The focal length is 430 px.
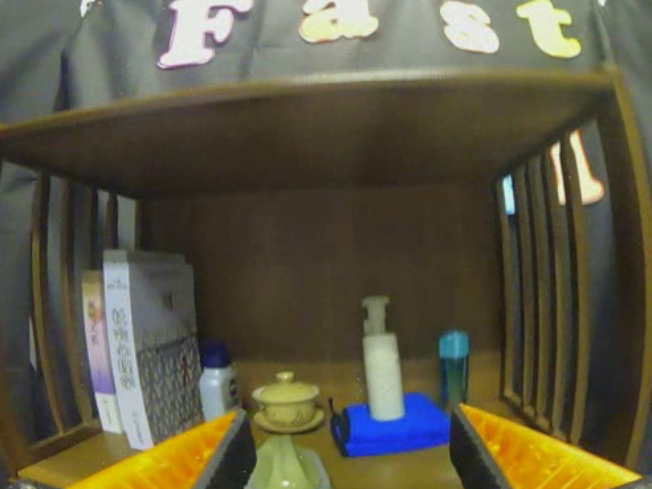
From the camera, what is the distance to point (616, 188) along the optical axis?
10.03 inches

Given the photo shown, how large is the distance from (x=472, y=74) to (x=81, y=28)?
1368 millimetres

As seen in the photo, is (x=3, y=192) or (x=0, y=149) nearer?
(x=0, y=149)

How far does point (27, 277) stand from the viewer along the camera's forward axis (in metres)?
0.832

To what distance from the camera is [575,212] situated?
1.106 ft

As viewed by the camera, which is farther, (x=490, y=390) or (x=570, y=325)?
(x=490, y=390)

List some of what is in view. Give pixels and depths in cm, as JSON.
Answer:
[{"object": "blue cap", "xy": [215, 354], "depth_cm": 48.7}, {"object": "wooden cabinet", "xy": [308, 133], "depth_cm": 36.3}, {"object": "pale green stand", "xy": [289, 477], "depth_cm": 31.3}, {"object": "yellowish lidded cup", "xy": [289, 399], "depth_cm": 48.0}, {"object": "white pump bottle", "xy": [384, 366], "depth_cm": 50.8}, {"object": "teal bottle", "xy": [452, 366], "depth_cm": 48.7}]

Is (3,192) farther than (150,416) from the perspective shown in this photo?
Yes

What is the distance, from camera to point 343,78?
0.885ft

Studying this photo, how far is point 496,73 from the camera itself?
25.8cm

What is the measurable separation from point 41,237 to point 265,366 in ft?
1.201

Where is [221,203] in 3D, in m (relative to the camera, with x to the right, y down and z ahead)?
(-0.156, -0.070, 0.635)

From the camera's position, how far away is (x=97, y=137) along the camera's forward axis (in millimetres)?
329

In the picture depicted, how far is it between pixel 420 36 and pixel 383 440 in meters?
1.140

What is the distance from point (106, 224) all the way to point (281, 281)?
10.35 inches

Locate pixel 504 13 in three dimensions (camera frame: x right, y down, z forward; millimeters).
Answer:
(546, -817, 1081)

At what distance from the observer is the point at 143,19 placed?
110.3 centimetres

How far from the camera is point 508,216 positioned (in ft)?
1.819
